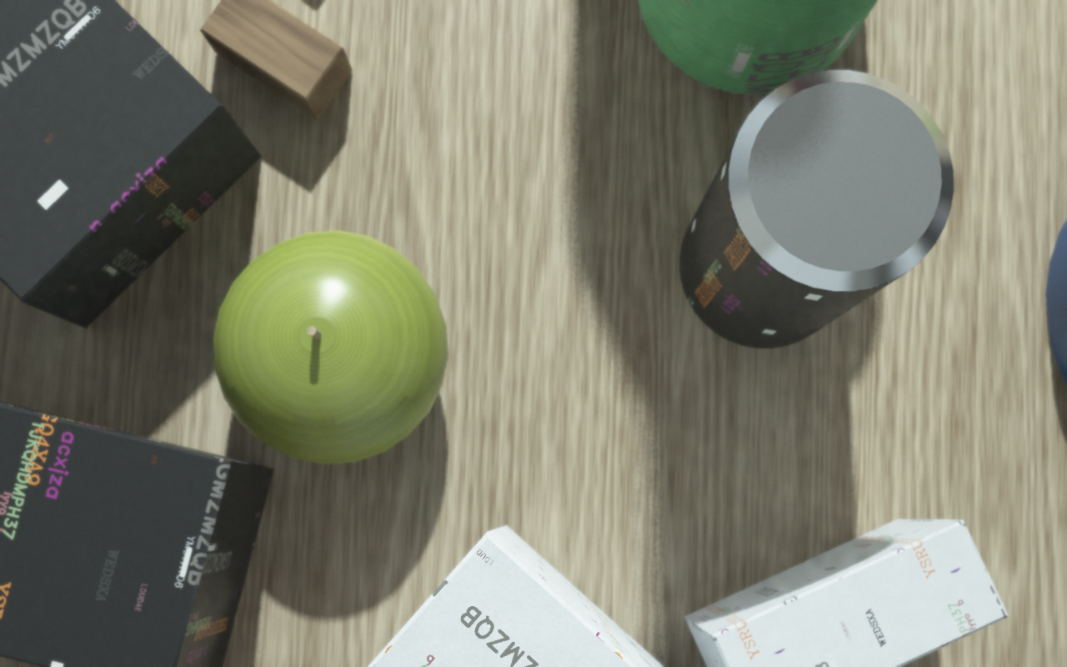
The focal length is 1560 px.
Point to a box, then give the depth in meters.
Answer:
[858,603], 0.408 meters

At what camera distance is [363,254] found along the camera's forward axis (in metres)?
0.442

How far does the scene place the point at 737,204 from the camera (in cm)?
36.4

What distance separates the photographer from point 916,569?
40.9 cm

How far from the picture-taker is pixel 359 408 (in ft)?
1.421

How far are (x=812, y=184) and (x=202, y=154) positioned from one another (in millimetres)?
187

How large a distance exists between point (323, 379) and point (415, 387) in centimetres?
2.8

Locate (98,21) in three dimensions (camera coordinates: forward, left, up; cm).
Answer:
(43.9, 12.3, 8.8)

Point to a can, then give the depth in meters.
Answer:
(815, 208), 0.361 meters

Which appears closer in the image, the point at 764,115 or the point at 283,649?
the point at 764,115

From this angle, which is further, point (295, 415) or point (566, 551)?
point (566, 551)

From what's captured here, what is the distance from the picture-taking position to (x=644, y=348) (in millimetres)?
492

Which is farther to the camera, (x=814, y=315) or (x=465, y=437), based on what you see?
(x=465, y=437)

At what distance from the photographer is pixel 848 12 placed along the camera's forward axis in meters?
0.427

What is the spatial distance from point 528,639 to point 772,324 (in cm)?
17.2

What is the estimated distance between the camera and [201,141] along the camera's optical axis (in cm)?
44.4

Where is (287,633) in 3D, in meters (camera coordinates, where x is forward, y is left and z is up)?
(0.482, 0.076, -0.093)

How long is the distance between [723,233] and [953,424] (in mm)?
142

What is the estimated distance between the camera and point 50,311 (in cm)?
45.4
